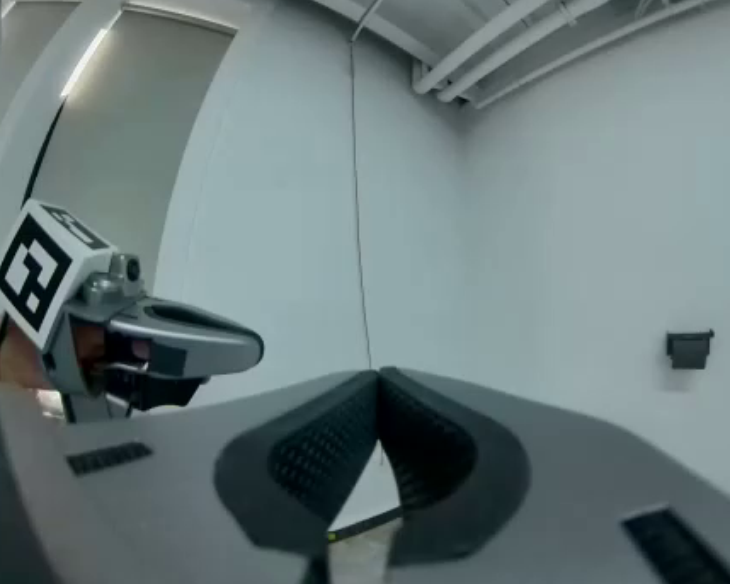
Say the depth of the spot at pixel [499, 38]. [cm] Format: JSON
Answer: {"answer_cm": 97.0}
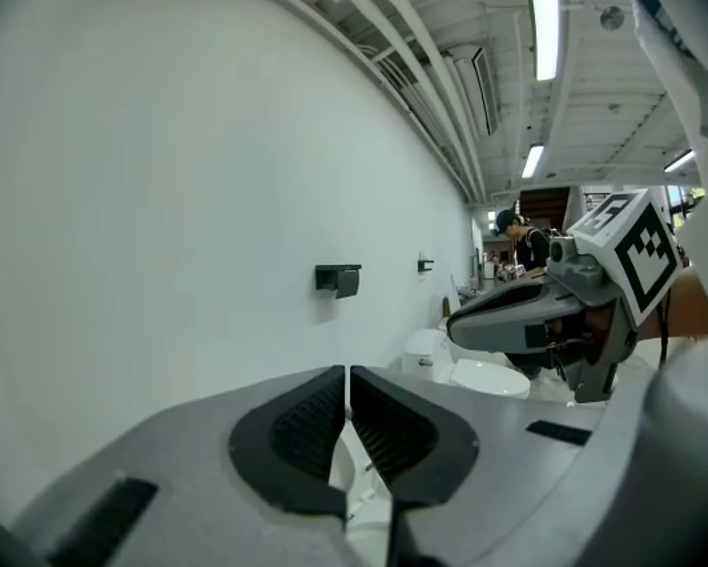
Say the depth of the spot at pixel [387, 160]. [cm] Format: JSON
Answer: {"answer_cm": 126.3}
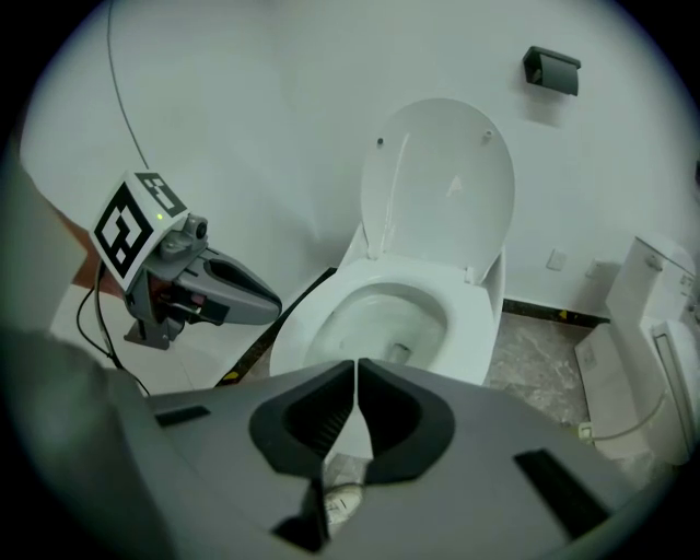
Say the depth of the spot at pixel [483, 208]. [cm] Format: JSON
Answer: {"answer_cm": 28.2}
